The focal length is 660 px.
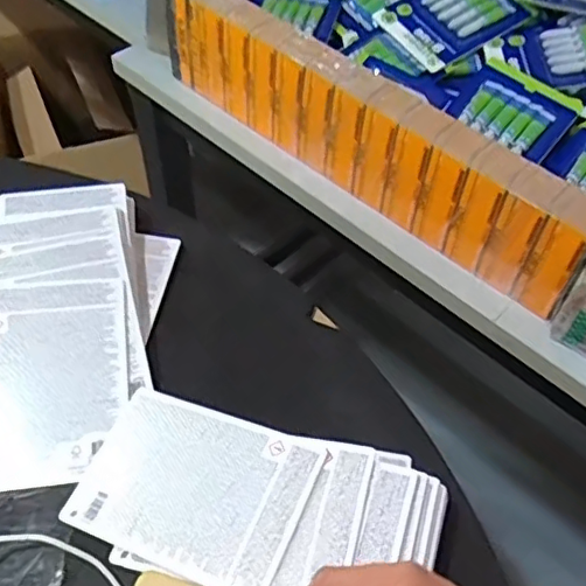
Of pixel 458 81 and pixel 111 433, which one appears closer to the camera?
pixel 111 433

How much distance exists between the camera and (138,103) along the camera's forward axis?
890mm

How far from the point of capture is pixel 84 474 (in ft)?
1.640

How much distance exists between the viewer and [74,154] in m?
1.331

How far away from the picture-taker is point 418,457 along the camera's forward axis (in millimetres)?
532

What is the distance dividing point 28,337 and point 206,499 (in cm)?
20.6

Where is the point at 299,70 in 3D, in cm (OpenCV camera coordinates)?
(0.6, -21.7, 65.1)

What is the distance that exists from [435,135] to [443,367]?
900 millimetres

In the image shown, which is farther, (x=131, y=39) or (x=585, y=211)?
(x=131, y=39)

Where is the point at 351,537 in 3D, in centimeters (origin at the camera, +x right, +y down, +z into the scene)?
(3.9, 16.1, 43.2)

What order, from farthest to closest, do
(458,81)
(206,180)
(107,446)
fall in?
(206,180) > (458,81) > (107,446)

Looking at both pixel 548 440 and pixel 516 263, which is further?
pixel 548 440

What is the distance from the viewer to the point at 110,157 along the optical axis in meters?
1.344

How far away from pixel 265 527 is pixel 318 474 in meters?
0.051

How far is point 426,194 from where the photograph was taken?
0.620 meters

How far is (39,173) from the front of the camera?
72.7 centimetres

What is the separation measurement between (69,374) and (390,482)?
0.270 m

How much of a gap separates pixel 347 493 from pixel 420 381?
105.5 centimetres

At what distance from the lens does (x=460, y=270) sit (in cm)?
63.9

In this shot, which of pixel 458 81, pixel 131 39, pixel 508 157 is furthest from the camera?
pixel 131 39

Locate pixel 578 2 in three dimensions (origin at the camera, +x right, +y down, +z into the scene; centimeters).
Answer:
(33.6, -34.1, 78.1)

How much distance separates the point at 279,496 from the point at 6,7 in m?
1.400

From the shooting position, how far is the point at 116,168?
134.8 cm
